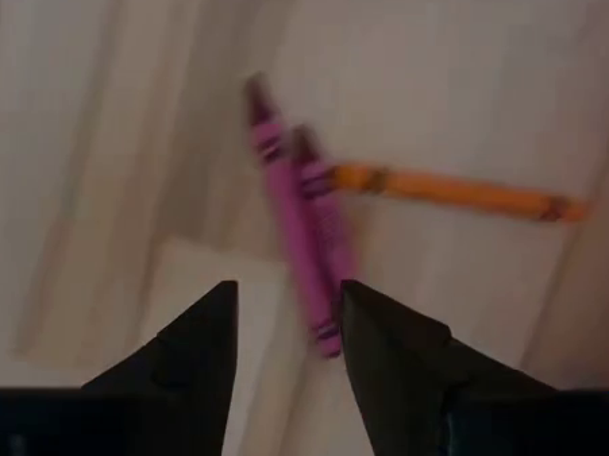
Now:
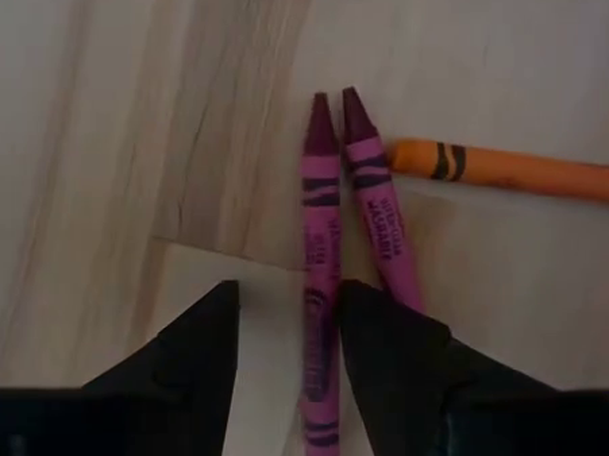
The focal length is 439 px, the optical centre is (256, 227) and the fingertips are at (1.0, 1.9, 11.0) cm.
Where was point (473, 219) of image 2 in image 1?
[392, 220]
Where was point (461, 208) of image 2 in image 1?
[383, 212]
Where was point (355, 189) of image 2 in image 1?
[307, 199]
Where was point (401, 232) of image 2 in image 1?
[342, 232]
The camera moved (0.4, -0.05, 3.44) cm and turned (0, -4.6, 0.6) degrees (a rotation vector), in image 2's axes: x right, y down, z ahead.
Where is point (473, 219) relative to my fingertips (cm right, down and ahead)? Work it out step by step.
In image 1: (392, 220)
Lens distortion: small
Corrected for the turn = (392, 220) rotated by (0, 4.6, -0.6) degrees = (432, 218)
Disparity in x = 432 - 473 = -41 px
Pixels from centre = 432 - 256 = 176 px
Depth = (focal length * move right - pixels from centre * move ahead) / disparity = (439 * 0.4 - 176 * 3.44) / (-41) = (175.6 - 605.44) / (-41) = -429.84 / (-41) = 10.5 cm
Right of the camera = (x - centre x) * depth / focal length = (473 - 256) * 10.5 / 439 = 5.2 cm
Down from the camera = (y - centre y) * depth / focal length = (219 - 227) * 10.5 / 439 = -0.2 cm
From the fingertips = (right, down, depth) - fingertips = (5.2, -0.2, 10.5) - (1.0, 1.9, 11.0) = (4.2, -2.1, -0.5) cm
Would the fingertips close on that exact spot? no
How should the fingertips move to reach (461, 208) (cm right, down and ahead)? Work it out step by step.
In image 1: (383, 212)
Lens distortion: small
Corrected for the turn = (383, 212) rotated by (0, 4.6, -0.6) degrees = (422, 210)
Disparity in x = 422 - 461 = -39 px
Pixels from centre = 422 - 256 = 166 px
Depth = (focal length * move right - pixels from centre * move ahead) / disparity = (439 * 0.4 - 166 * 3.44) / (-39) = (175.6 - 571.04) / (-39) = -395.44 / (-39) = 10.1 cm
Right of the camera = (x - centre x) * depth / focal length = (461 - 256) * 10.1 / 439 = 4.7 cm
Down from the camera = (y - centre y) * depth / focal length = (208 - 227) * 10.1 / 439 = -0.4 cm
From the fingertips = (right, down, depth) - fingertips = (4.7, -0.4, 10.1) - (1.0, 1.9, 11.0) = (3.7, -2.3, -0.9) cm
Would the fingertips close on that exact spot? no
